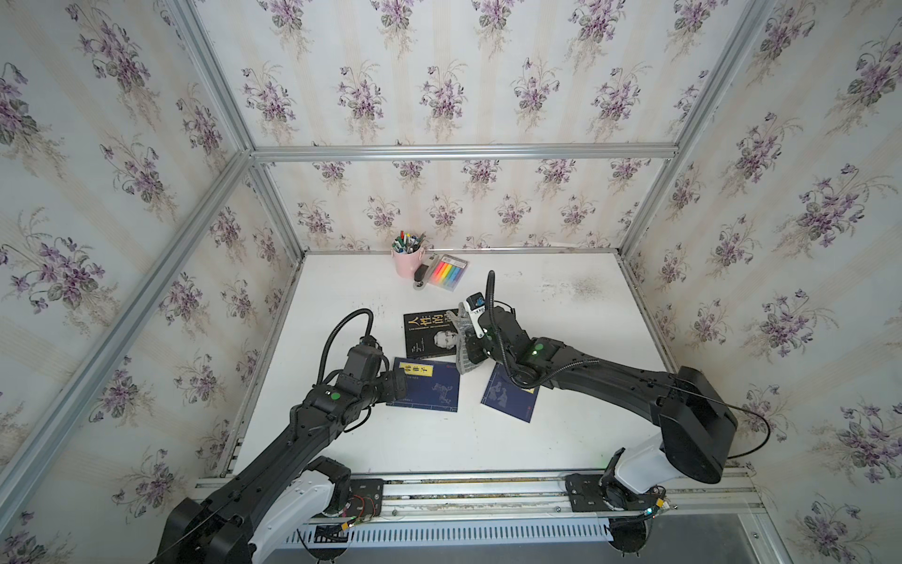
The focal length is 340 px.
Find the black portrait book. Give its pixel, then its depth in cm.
(427, 333), 100.8 cm
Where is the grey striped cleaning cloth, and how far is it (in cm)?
(460, 320), 83.6 cm
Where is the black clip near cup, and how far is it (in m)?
(420, 273), 1.118 m
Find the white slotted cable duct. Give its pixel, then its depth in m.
(596, 528), 0.717 m
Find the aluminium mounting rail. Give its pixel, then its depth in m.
(455, 497), 0.763 m
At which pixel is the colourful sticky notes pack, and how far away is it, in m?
(447, 274), 1.158 m
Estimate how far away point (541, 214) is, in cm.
118.9
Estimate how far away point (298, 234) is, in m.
1.207
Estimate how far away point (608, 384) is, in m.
0.511
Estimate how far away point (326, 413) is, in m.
0.555
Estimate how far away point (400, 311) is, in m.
1.071
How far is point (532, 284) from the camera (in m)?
1.150
